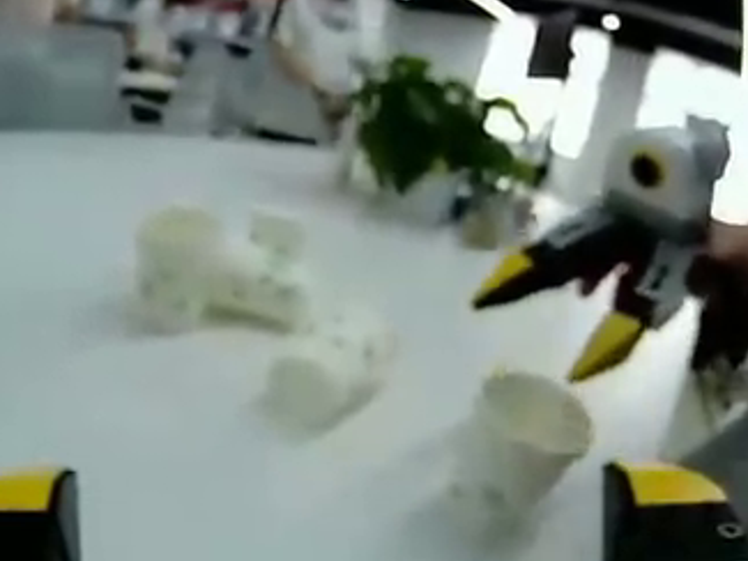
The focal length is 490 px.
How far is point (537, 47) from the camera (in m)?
2.14
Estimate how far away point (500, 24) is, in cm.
495.6
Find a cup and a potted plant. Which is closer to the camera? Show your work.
Cup: at (525, 433), depth ≈ 24.1 cm
Potted plant: at (429, 148), depth ≈ 82.3 cm
Depths: 24.1 < 82.3
Answer: cup
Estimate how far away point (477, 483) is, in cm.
24.6
